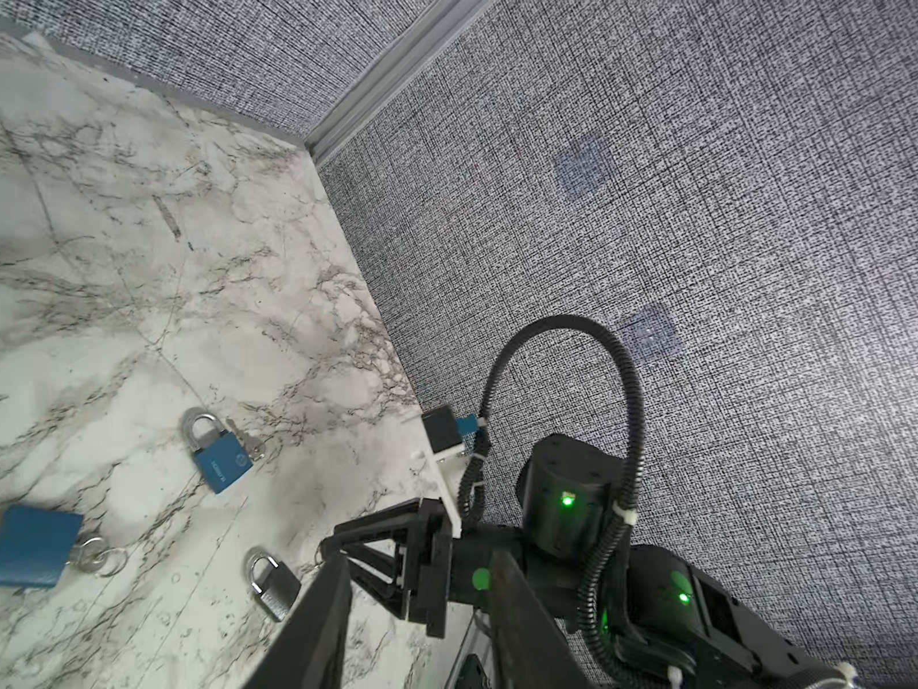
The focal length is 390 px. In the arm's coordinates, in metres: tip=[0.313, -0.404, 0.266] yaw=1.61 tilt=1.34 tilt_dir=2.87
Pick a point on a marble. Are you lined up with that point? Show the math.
Marble: at (104, 271)
Spot straight below the gripper: (37, 659)
Offset right in the image ≈ -0.081 m (as if seen from straight overhead; perspective puts the point's pixel right of the landing spot)
Offset up in the image ≈ 0.229 m
Image right, in the arm's axes = (cos(yaw), sin(yaw)) = (cos(1.61), sin(1.61)) = (-0.039, 0.999)
Image up, in the arm's axes = (-sin(yaw), cos(yaw)) = (-0.999, -0.039)
Move = offset right · image right + offset up · image up = -0.081 · (-0.039, 0.999) + 0.229 · (-0.999, -0.039) = (-0.226, -0.090) m
Target = tip + move = (0.313, -0.404) + (-0.226, -0.090) = (0.087, -0.494) m
Length of the move = √((-0.226)² + (-0.090)²) = 0.243 m
Lined up (within 0.02 m)? 0.243 ≥ 0.02, so no
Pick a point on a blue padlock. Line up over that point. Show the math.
Blue padlock: at (222, 457)
Spot straight below the gripper: (37, 659)
Offset right in the image ≈ 0.054 m
Offset up in the image ≈ 0.127 m
Image right, in the arm's axes = (cos(yaw), sin(yaw)) = (cos(1.61), sin(1.61)) = (-0.039, 0.999)
Image up, in the arm's axes = (-sin(yaw), cos(yaw)) = (-0.999, -0.039)
Move = offset right · image right + offset up · image up = 0.054 · (-0.039, 0.999) + 0.127 · (-0.999, -0.039) = (-0.129, 0.049) m
Target = tip + move = (0.313, -0.404) + (-0.129, 0.049) = (0.184, -0.355) m
Length of the move = √((-0.129)² + 0.049²) = 0.138 m
Lined up already (within 0.02 m)? 0.138 ≥ 0.02, so no
